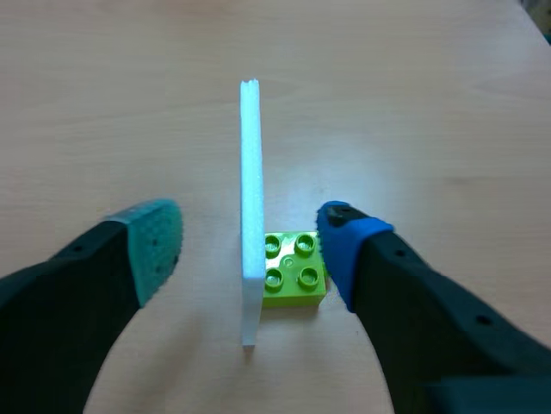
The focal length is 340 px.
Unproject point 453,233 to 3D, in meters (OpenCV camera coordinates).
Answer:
(0.102, 0.017, 0.198)

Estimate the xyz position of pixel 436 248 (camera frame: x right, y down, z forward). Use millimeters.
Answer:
(89, 25, 192)

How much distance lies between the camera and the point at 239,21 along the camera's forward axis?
0.951 feet

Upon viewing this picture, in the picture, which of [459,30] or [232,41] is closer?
[232,41]

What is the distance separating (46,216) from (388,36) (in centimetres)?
29.2

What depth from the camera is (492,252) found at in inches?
7.60

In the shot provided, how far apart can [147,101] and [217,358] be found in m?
0.178

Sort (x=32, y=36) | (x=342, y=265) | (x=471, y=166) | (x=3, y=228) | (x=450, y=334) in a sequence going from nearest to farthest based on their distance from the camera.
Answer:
(x=450, y=334) < (x=342, y=265) < (x=3, y=228) < (x=471, y=166) < (x=32, y=36)

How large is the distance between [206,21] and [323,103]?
13.3cm

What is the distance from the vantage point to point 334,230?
4.83 inches

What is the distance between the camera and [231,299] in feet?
0.564

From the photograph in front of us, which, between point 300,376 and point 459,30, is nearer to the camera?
point 300,376

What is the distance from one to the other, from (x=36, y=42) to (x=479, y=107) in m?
0.346

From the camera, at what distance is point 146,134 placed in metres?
0.222

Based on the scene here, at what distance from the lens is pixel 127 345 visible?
15.9 cm

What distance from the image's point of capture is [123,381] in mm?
152

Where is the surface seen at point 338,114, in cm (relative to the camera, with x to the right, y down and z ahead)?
(4.1, -6.5, 24.1)

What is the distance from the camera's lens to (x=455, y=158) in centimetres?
22.6

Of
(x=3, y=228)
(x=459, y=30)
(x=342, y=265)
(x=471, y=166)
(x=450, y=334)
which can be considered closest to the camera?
(x=450, y=334)

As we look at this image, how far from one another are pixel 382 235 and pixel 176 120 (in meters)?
0.175

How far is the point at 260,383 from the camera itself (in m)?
0.155

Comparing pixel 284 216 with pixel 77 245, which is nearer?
pixel 77 245

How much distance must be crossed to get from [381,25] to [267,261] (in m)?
0.252
